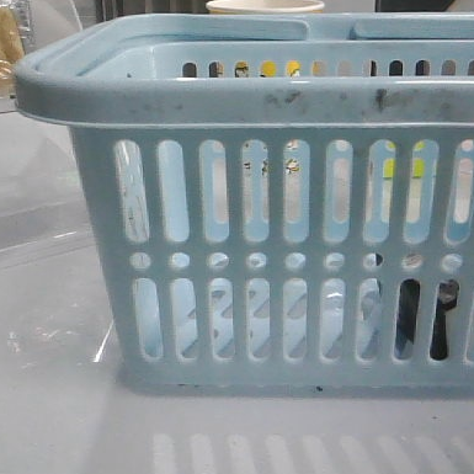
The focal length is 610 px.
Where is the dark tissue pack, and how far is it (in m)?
(438, 342), 0.327 m
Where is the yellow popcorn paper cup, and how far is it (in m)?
(261, 5), 0.681 m
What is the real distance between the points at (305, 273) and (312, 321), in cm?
3.0
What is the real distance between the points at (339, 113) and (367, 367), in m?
0.15
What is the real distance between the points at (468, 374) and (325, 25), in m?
0.27
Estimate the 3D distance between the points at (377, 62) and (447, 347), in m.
0.22
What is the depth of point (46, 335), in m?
0.40
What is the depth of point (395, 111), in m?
0.24
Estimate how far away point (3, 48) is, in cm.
55.2
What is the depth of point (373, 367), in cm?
32.6
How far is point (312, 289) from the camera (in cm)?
30.4
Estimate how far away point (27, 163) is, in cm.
69.8
